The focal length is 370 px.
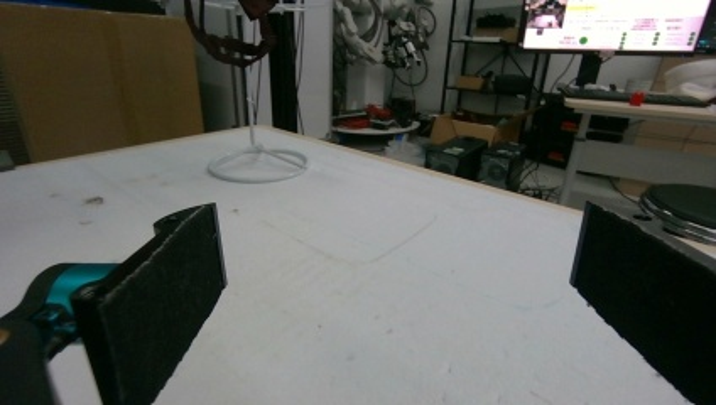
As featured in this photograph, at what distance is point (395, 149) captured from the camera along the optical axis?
2858 mm

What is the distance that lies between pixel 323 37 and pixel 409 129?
106.1cm

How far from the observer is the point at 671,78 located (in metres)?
1.37

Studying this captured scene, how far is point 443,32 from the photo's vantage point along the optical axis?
3120mm

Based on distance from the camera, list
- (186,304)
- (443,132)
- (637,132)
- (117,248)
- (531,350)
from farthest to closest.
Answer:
(443,132), (637,132), (117,248), (531,350), (186,304)

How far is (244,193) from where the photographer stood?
16.82 inches

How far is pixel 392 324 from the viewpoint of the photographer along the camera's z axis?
0.24 meters

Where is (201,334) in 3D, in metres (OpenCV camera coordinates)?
(-0.096, 0.082, 0.224)

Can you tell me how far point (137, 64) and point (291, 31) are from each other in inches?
31.57

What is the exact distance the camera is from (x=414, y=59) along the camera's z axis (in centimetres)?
296.6

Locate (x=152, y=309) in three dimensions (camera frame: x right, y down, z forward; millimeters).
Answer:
(-35, 18, 62)

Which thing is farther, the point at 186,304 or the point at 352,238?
the point at 352,238

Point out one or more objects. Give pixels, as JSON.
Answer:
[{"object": "hair tie", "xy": [228, 39]}]

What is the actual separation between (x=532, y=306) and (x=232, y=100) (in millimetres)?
2115

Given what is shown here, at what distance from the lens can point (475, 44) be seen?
2954 mm

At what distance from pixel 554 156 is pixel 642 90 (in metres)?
1.20

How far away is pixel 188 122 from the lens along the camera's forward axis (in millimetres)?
1916

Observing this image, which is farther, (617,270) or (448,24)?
(448,24)
